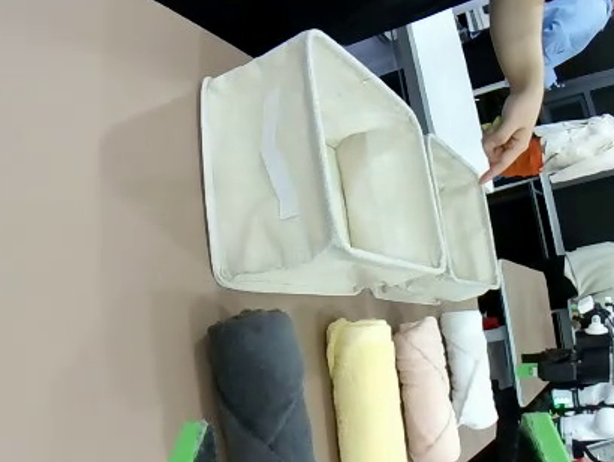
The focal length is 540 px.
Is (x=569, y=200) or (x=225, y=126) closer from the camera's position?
(x=225, y=126)

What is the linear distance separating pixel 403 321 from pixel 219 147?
44.3cm

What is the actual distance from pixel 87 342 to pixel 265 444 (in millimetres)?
158

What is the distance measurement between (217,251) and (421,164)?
31.7cm

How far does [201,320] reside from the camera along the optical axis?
464 mm

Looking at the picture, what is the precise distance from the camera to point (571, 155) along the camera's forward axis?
326.1 centimetres

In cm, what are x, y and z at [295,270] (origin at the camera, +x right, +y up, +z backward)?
(-1.0, -3.5, -48.1)

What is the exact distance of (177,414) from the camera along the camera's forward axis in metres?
0.411

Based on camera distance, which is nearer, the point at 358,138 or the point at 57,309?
the point at 57,309

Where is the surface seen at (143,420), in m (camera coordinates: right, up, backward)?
(-0.126, -0.140, -0.381)

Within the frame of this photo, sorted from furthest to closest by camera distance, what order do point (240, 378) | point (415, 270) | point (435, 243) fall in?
point (435, 243) > point (415, 270) > point (240, 378)

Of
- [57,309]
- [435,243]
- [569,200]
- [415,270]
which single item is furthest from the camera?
[569,200]

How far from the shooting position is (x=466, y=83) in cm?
172.7

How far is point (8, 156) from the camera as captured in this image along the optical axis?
338mm

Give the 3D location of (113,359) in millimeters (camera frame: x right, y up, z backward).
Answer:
(-144, -91, -375)

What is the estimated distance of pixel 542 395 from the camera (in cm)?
220.3

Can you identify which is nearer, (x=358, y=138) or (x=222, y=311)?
(x=222, y=311)

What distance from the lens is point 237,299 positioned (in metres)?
0.512

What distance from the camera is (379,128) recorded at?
69.7cm

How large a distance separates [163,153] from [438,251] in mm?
357

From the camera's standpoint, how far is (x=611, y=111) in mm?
4147

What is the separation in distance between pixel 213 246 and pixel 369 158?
0.295 metres

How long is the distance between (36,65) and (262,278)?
0.275 metres
